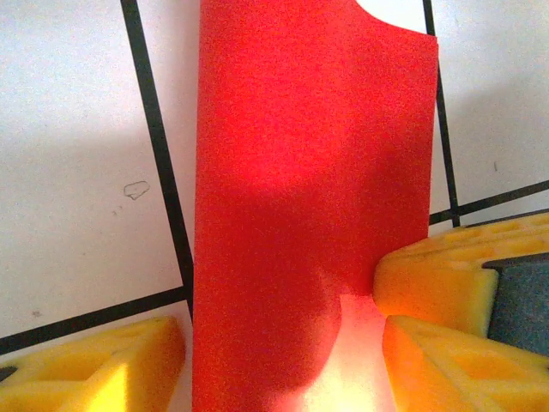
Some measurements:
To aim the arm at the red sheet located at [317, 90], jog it 11 millimeters right and 59 millimeters up.
